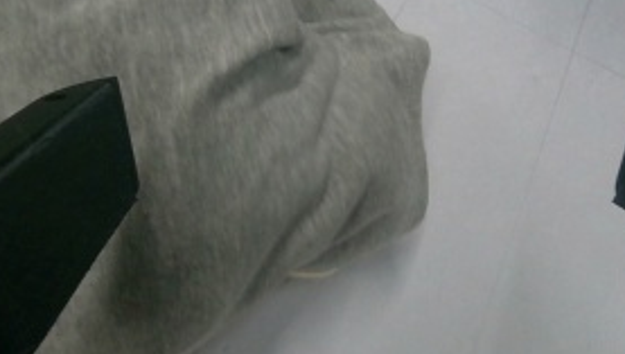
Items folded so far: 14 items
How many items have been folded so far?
So far, 14 items have been folded.
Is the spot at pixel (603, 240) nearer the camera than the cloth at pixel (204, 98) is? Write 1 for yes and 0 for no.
0
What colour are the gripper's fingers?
The gripper's fingers are black.
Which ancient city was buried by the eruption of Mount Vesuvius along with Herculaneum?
Pompeii
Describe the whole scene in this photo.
A crumpled piece of soft fabric lies on a pale, smooth surface with faint lines. A dark gripper finger reaches in from the left, and a bit of another shows at the right edge. The picture is slightly blurry.
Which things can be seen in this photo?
Crumpled fabric, gripper fingers, a pale surface
